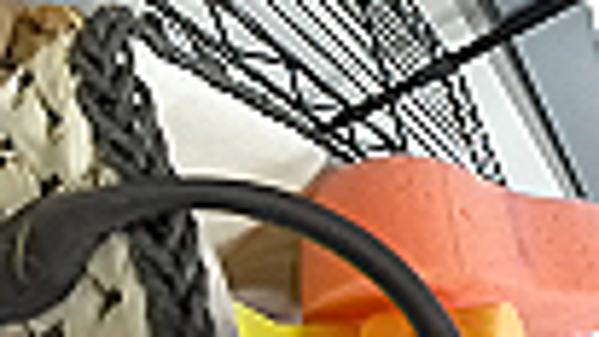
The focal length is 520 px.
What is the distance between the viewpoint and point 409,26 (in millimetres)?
754

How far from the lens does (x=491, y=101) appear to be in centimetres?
96.4

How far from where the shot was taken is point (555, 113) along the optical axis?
936 mm

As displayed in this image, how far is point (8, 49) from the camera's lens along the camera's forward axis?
51.9cm

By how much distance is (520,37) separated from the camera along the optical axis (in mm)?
774

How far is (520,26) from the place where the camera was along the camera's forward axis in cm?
73.9

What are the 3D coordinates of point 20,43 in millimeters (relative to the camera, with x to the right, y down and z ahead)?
(-263, -119, 524)

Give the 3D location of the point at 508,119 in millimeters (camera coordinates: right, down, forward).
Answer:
(422, -100, 1018)

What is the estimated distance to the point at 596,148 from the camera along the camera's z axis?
1.066 m

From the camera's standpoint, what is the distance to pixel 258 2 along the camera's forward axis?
2.414 ft

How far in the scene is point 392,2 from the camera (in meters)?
0.736
